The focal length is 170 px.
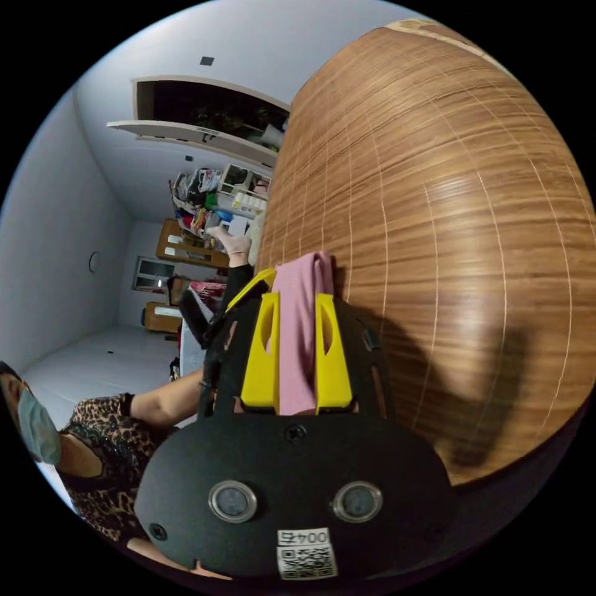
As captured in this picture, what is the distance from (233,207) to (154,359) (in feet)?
13.053

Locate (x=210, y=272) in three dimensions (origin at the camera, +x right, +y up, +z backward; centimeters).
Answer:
(-280.3, 93.7, -496.9)

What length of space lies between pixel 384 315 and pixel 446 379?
0.356ft

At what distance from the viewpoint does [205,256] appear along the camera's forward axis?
4736 millimetres

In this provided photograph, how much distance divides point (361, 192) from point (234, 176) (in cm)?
290.1

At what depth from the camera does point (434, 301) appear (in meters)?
0.155

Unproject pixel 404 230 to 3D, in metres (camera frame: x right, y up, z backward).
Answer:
(0.136, 0.094, -0.191)

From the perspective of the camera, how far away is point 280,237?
1.657 ft

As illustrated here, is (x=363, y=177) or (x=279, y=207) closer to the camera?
(x=363, y=177)

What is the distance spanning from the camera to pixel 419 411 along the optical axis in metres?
0.146

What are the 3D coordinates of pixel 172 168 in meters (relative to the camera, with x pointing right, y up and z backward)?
(-2.265, 2.378, -2.017)

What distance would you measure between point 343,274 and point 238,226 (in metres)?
2.977

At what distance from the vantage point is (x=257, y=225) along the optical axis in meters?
0.969

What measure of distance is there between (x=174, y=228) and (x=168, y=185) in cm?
188.3

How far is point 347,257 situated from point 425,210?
0.142 m

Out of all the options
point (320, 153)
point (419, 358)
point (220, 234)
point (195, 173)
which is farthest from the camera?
point (195, 173)

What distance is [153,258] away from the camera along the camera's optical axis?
13.951 ft

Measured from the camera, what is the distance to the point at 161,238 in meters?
3.967

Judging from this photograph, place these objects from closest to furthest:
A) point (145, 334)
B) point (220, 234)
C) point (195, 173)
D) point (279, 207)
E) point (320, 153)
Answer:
1. point (320, 153)
2. point (279, 207)
3. point (220, 234)
4. point (195, 173)
5. point (145, 334)

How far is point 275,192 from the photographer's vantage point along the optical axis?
1.999 ft

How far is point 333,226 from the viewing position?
0.311m

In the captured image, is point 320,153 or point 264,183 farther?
point 264,183

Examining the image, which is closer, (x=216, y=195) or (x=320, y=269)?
(x=320, y=269)
